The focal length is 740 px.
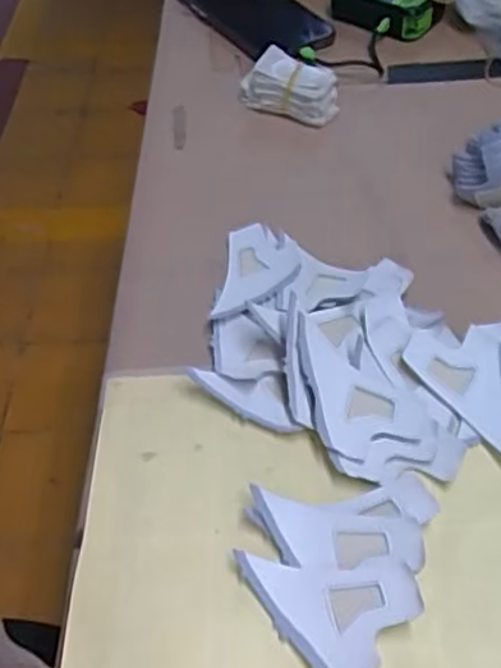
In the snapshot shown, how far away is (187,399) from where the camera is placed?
40.1 centimetres

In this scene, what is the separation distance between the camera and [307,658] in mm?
311

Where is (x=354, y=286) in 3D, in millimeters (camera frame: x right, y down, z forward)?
(61, -28, 427)

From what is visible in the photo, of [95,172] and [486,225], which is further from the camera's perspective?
[95,172]

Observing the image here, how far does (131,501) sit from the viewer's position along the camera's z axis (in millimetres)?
367

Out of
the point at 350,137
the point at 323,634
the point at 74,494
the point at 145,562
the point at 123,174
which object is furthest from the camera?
the point at 123,174

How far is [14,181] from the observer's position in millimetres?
1664

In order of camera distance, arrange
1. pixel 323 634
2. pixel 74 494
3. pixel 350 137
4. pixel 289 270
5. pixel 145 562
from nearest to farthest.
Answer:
pixel 323 634
pixel 145 562
pixel 289 270
pixel 350 137
pixel 74 494

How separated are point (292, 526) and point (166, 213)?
0.307 metres

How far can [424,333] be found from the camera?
40.3cm

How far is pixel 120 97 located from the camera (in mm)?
1751

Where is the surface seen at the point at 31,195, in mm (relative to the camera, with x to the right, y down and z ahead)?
(-489, -311, 1654)

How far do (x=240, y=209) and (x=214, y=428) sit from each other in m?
0.231

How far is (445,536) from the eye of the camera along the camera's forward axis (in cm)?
34.5

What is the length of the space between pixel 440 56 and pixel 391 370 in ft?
1.083

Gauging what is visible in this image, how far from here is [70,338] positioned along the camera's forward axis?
1.375 m

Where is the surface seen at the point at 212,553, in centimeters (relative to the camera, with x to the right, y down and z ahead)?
(-1.7, 10.2, 35.0)

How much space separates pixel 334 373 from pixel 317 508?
7.3 centimetres

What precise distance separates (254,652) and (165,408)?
0.132m

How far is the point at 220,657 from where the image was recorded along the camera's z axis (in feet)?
1.047

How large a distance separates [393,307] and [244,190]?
0.655 ft

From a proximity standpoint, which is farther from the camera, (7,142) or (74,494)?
(7,142)

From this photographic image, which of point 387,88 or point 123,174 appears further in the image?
point 123,174
